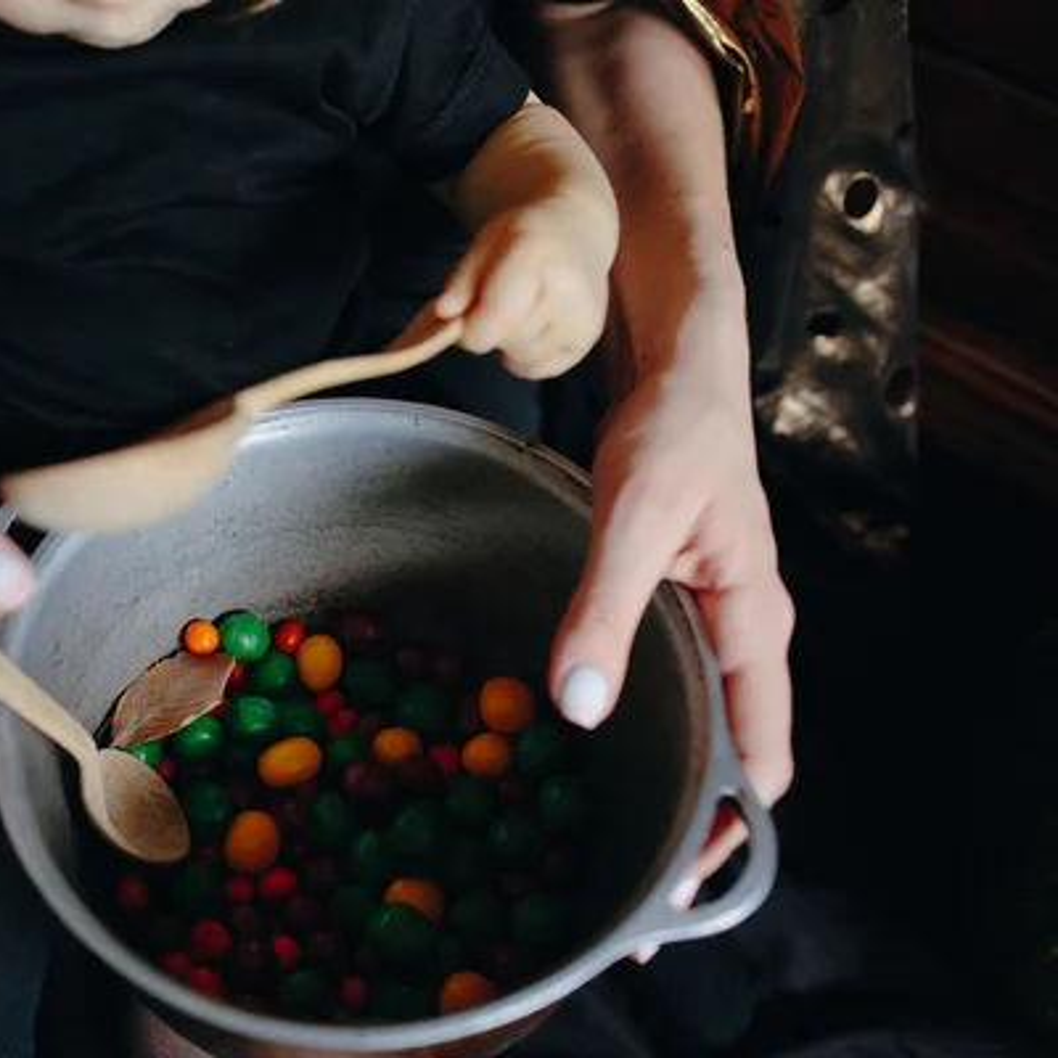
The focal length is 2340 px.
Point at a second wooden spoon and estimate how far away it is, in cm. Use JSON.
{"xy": [191, 448], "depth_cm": 79.7}
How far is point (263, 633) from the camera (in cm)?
97.6
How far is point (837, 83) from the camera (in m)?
1.00
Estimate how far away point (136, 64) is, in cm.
85.6
